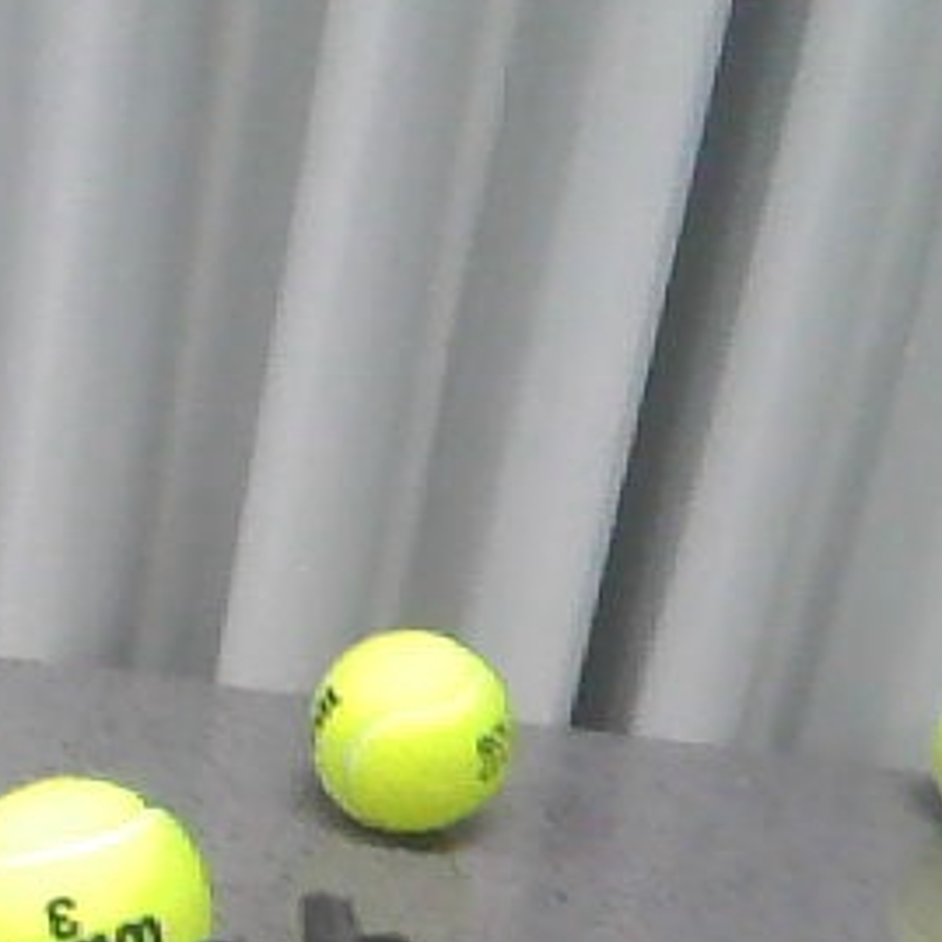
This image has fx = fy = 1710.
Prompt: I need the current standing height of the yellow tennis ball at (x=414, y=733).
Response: 6.1 cm

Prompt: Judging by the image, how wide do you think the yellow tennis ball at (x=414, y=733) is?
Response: 6.5 cm

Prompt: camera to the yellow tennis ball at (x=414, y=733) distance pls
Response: 54.2 cm

